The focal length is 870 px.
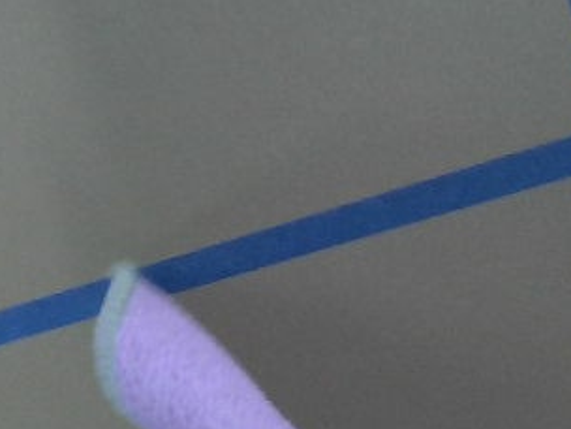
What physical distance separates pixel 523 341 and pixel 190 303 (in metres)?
0.094

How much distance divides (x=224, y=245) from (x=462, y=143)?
0.073 metres

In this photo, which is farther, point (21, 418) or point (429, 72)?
point (21, 418)

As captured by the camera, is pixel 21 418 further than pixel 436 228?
Yes

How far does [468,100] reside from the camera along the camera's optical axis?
0.227 meters

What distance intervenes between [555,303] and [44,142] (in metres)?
0.154

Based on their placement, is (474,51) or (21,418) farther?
(21,418)

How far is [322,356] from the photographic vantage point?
24.0 cm

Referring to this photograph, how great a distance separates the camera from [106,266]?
0.259 m

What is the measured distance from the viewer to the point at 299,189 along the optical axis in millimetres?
241

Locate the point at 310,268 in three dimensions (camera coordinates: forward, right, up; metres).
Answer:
(0.240, 0.007, -0.015)

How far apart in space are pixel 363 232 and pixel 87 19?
10.3cm

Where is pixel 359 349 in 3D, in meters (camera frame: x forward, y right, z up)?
(0.237, 0.020, -0.037)

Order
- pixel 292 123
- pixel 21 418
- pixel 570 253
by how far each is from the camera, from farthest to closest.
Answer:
pixel 21 418
pixel 292 123
pixel 570 253

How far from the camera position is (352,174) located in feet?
0.777

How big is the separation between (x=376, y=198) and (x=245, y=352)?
0.189 ft

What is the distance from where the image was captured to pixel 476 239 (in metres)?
0.227

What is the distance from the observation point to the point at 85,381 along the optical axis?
261mm

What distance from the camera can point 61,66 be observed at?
0.861ft

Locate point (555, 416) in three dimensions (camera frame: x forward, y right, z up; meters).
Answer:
(0.221, 0.070, -0.053)

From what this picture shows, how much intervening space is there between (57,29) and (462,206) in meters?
0.130

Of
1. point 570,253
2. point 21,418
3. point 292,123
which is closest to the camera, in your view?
point 570,253

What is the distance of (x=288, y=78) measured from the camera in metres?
0.242
